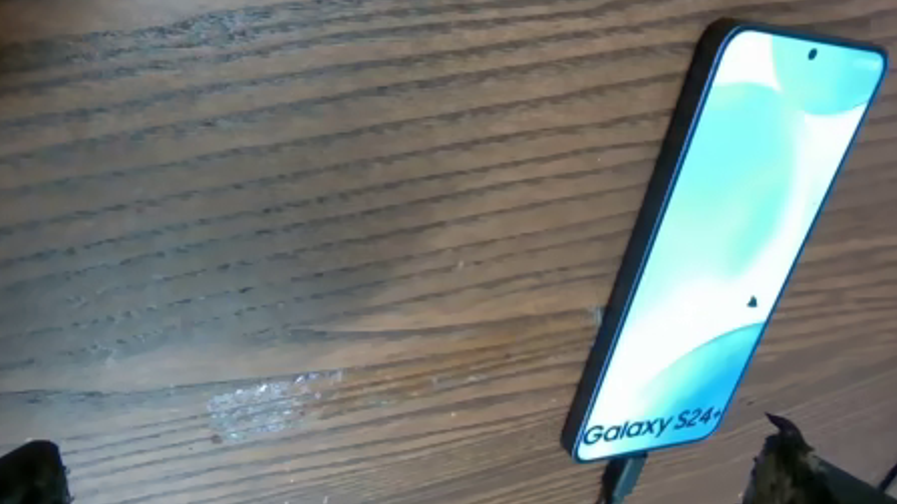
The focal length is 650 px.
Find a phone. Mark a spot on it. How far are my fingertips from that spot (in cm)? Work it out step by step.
Where the fingertips would meet: pixel (381, 480), depth ≈ 9.5 cm
Phone: pixel (781, 85), depth ≈ 19.0 cm
Forward = object depth - fingertip depth = 19.0 - 9.5 = 9.5 cm
Right of the fingertips ≈ 11.6 cm
Down from the fingertips ≈ -8.2 cm
Total distance = √(forward² + right² + down²) = √(9.5² + 11.6² + (-8.2)²) = 17.1 cm
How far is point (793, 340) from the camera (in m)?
0.274
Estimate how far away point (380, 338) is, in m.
0.185
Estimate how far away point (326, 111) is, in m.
0.148
